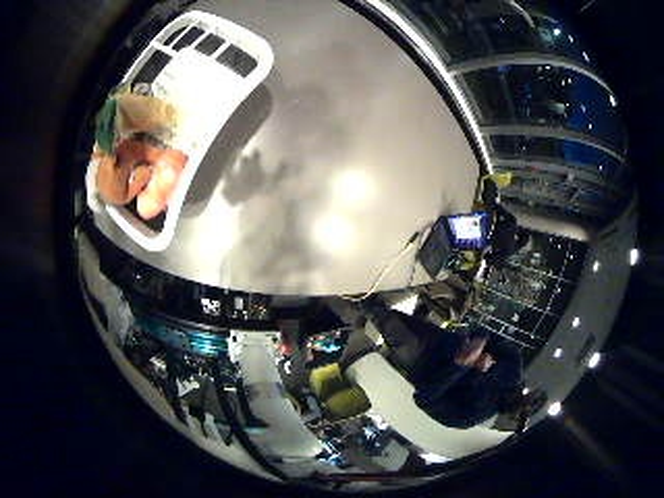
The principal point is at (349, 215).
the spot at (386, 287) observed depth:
60.8 cm.
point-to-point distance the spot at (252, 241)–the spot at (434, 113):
81.9 cm.
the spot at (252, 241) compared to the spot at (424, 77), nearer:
The spot at (252, 241).
